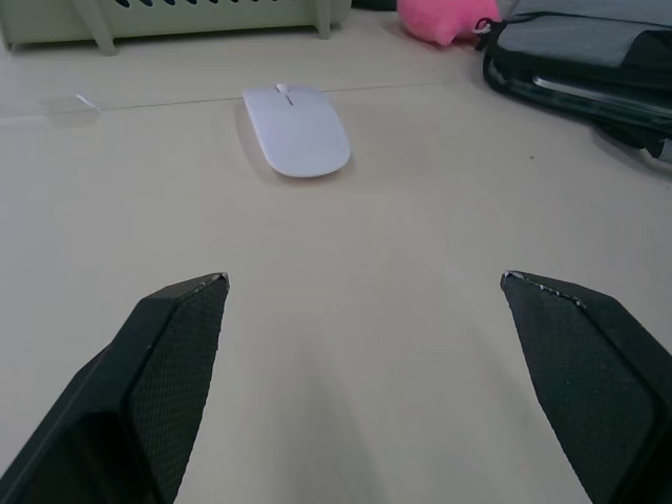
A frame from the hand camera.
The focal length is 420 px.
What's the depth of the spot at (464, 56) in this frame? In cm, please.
About 45.7 cm
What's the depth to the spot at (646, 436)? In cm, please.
About 5.8 cm
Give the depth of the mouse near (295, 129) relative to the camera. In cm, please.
About 28.4 cm
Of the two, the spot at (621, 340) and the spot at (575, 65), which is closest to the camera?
The spot at (621, 340)
